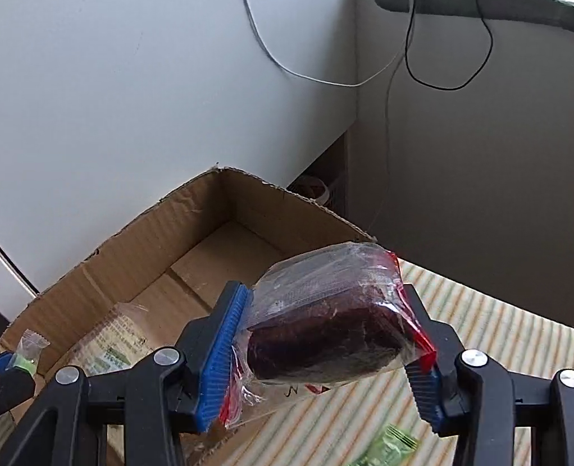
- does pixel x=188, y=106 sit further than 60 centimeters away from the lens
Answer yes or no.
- no
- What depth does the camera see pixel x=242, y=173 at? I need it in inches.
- Maybe 11.1 inches.
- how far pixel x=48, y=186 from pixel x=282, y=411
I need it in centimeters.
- The distance is about 25.8 centimeters.
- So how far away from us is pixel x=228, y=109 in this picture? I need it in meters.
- The camera is 0.392 meters from pixel x=228, y=109.
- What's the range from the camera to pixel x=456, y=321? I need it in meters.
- About 0.232 meters.
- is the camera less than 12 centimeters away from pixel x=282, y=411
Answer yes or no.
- no
